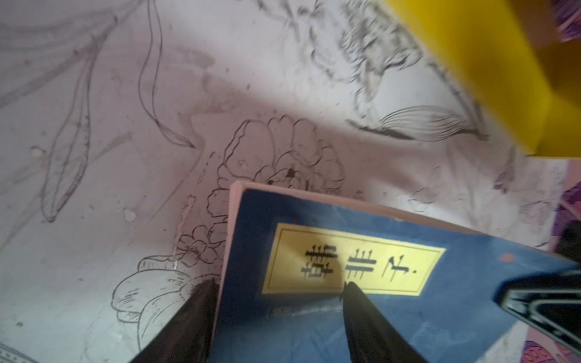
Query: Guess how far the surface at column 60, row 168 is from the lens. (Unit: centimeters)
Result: Estimated at 9.5 cm.
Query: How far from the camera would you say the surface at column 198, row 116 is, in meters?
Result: It's about 0.119 m away.
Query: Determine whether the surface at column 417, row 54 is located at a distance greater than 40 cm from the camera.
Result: No.
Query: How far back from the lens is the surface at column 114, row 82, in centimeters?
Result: That's 10.1 cm.
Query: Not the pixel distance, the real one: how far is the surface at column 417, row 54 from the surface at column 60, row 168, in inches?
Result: Estimated: 11.3 in.
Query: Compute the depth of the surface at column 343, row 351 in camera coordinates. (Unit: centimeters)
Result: Maybe 11.0 cm.
